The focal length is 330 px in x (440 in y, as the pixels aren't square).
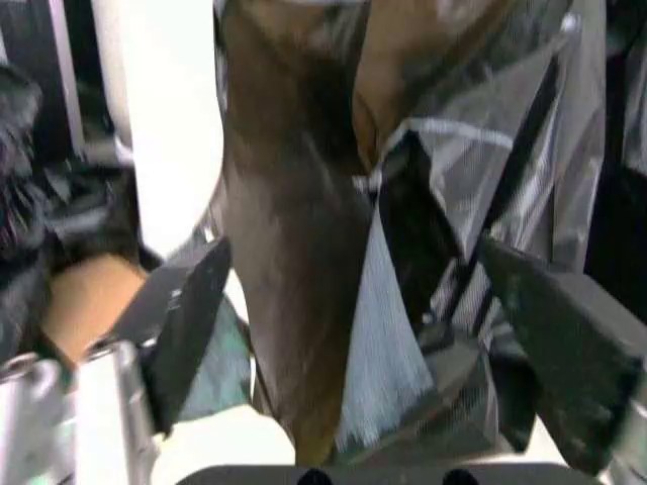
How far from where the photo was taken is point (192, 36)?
549 mm

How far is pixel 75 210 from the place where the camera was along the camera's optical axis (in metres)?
0.693

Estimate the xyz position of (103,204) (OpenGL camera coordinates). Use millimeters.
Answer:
(-497, 70, -742)

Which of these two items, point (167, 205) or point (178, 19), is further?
point (167, 205)

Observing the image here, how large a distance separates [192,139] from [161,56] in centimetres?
12.6

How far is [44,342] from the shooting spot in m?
0.555

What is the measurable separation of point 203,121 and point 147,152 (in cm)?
20.4

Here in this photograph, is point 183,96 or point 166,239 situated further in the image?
point 166,239

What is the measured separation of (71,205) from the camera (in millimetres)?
695

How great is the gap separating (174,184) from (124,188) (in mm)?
200

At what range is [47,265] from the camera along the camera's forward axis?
0.618 meters

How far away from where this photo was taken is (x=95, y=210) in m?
0.729

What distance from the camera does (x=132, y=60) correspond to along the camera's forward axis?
2.119 ft

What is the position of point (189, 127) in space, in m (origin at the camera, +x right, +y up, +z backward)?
(-0.247, 0.165, -0.611)

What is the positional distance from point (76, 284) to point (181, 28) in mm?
423

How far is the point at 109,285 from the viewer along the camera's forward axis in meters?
0.653

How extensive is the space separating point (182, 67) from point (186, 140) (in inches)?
3.95

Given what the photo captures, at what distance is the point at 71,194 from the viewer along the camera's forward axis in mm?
712

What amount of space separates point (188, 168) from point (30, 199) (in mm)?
334

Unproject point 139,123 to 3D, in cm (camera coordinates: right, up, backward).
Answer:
(-38.7, 19.3, -69.0)
